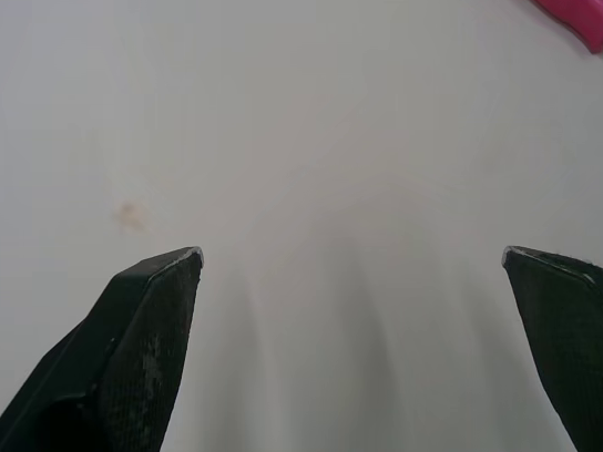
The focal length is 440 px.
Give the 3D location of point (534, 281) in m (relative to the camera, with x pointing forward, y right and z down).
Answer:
(0.087, 0.048, 0.011)

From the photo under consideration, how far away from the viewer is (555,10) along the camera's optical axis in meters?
0.20

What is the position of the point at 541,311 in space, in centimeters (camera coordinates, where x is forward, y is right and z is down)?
(8.5, 4.8, 1.7)

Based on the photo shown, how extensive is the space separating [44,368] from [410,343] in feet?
0.38

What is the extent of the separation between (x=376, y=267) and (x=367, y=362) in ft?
0.11

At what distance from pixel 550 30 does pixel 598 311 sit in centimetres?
18.7

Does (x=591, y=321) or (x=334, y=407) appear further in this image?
(x=334, y=407)

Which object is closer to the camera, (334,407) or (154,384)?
(154,384)

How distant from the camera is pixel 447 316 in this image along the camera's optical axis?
149 millimetres

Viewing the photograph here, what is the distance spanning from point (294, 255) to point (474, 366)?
0.07 m

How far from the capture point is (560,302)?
78mm

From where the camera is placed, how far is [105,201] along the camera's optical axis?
15.5cm

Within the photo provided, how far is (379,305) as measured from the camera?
5.96 inches

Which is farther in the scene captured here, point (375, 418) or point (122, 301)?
point (375, 418)

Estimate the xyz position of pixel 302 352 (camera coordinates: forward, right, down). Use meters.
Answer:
(0.144, 0.000, 0.042)

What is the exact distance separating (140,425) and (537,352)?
0.247 feet

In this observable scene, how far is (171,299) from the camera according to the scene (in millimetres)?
81

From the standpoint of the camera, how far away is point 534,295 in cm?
8.7

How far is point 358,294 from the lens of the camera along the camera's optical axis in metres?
0.15

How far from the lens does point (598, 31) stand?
18.7 cm

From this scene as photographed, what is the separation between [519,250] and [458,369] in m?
0.06
